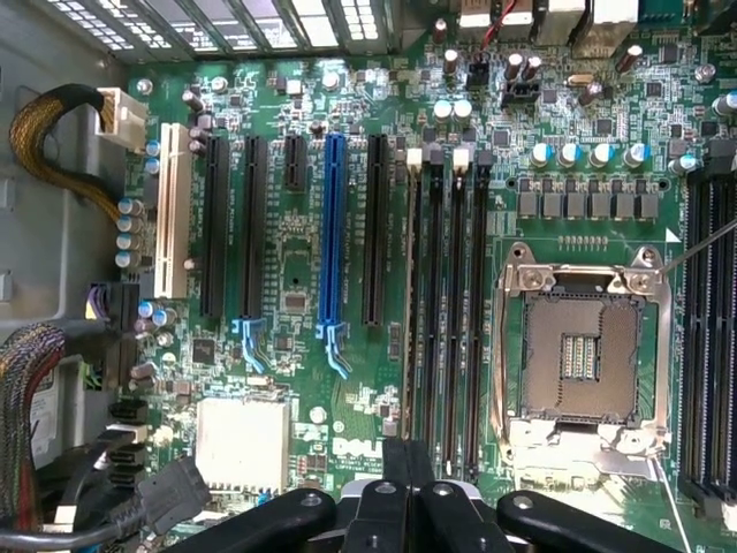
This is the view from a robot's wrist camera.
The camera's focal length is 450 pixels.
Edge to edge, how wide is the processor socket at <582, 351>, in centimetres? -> 8
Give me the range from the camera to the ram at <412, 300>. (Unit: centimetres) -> 22
